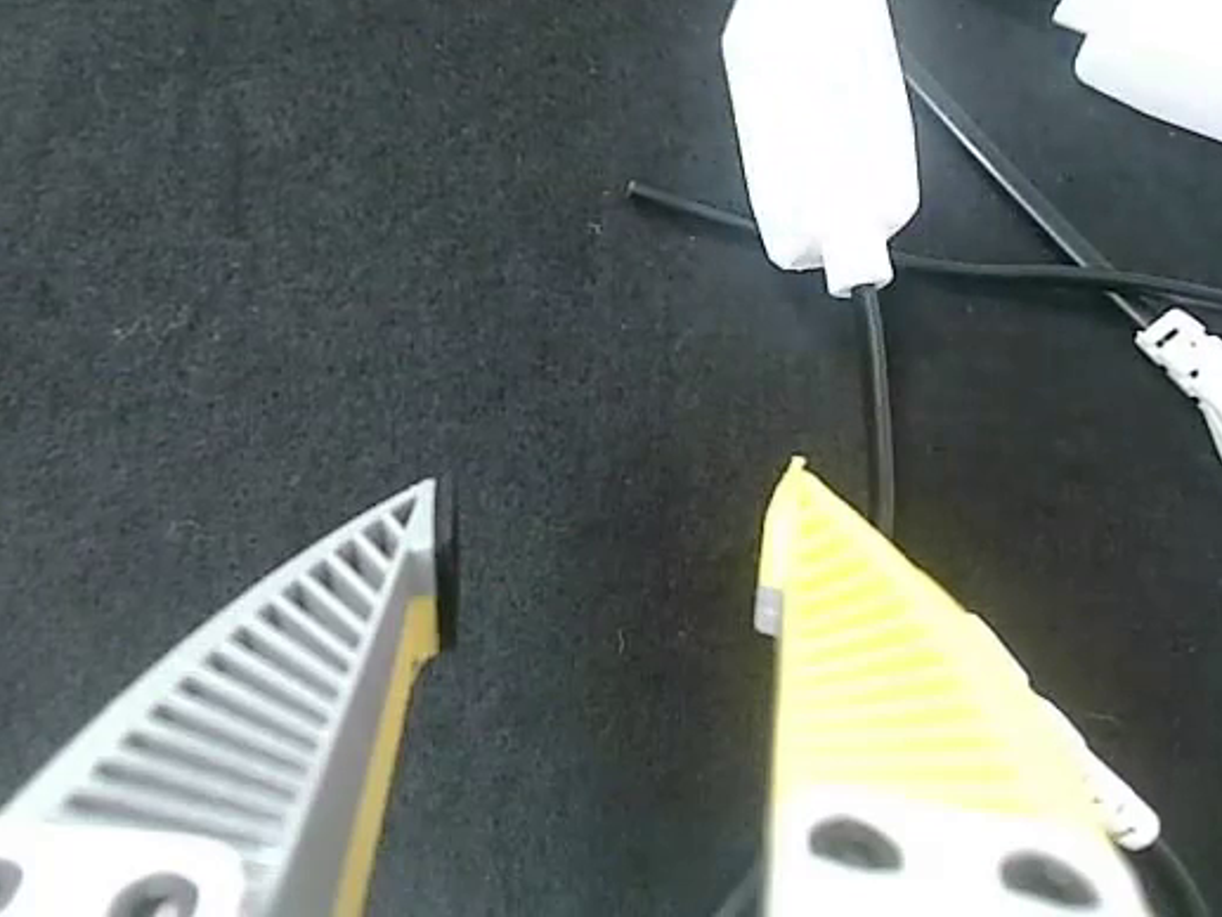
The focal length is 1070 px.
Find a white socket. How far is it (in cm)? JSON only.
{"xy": [823, 100], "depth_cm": 17.2}
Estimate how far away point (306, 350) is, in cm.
19.0
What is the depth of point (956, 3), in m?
0.214
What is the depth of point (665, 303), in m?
0.193
